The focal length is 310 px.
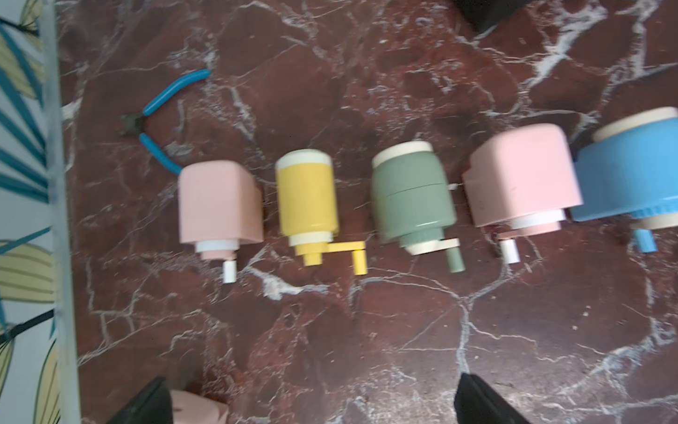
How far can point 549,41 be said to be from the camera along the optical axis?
0.344 m

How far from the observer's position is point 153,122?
348mm

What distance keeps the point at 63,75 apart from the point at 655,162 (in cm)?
59.2

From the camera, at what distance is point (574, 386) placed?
0.973ft

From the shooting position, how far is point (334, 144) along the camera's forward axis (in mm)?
337

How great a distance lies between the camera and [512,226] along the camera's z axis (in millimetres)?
266

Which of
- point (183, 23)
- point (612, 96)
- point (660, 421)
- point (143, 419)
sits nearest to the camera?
point (143, 419)

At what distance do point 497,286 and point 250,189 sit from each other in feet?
0.813

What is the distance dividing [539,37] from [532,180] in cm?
19.0

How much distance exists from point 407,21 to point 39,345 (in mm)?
547

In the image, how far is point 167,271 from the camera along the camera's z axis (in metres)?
0.322

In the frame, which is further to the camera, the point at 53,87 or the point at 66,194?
the point at 53,87

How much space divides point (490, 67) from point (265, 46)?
0.807 ft

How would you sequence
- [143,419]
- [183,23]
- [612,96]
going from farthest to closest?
1. [183,23]
2. [612,96]
3. [143,419]

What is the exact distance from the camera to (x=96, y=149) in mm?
346

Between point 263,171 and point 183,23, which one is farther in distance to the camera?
point 183,23

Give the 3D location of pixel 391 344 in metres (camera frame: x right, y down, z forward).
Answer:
(0.049, 0.118, 0.306)

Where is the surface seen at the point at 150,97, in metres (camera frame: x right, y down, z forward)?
(-0.224, -0.126, 0.353)

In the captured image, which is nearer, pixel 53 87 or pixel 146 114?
pixel 146 114

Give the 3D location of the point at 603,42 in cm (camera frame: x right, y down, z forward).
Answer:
(26.8, -16.2, 34.2)

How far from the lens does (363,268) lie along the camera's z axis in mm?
273

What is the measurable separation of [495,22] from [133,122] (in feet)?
1.330

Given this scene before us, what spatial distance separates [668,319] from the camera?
0.303 meters
